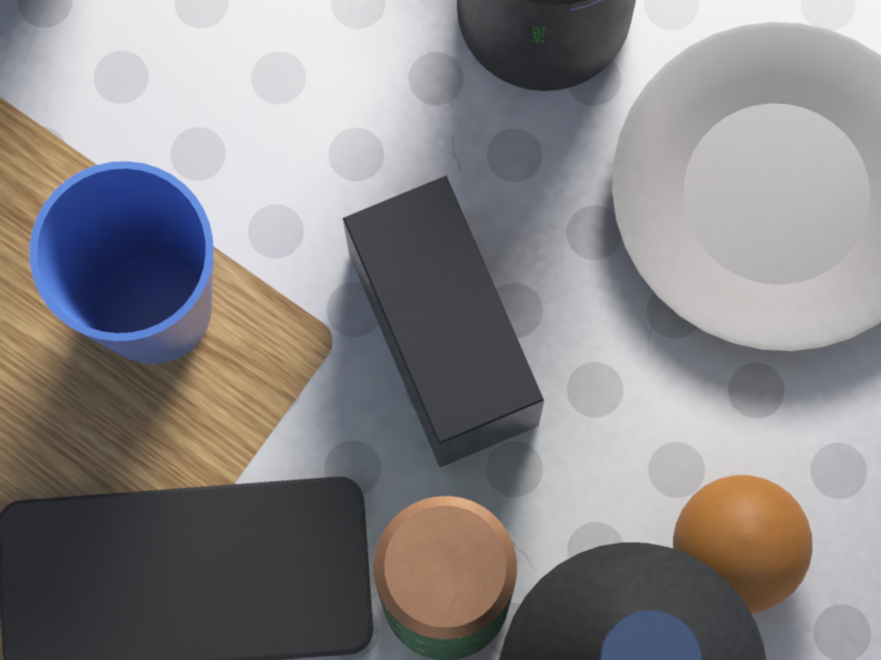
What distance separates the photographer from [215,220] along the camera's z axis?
113.8cm

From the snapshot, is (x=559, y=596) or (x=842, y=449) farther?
(x=842, y=449)

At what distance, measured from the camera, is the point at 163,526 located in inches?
43.50

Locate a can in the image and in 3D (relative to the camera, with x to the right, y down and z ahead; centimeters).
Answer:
(445, 577), at (0.2, 9.1, 97.5)

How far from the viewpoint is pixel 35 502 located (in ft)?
3.63

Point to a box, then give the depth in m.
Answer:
(443, 320), 1.057 m

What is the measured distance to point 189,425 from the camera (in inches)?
44.14

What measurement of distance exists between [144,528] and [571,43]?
0.879 ft

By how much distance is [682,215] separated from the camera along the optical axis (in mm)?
1132

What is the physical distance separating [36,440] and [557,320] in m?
0.23

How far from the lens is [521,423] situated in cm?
108.9

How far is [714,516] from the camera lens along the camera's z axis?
3.482ft

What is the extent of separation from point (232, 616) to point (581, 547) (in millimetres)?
148

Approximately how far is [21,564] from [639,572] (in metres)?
0.34

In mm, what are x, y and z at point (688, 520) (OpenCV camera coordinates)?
(100, 77, 1070)

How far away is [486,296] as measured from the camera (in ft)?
3.47

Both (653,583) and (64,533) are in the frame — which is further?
(64,533)

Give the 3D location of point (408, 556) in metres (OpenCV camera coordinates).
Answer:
(-0.012, 0.083, 0.976)

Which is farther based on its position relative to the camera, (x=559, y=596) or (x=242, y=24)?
(x=242, y=24)
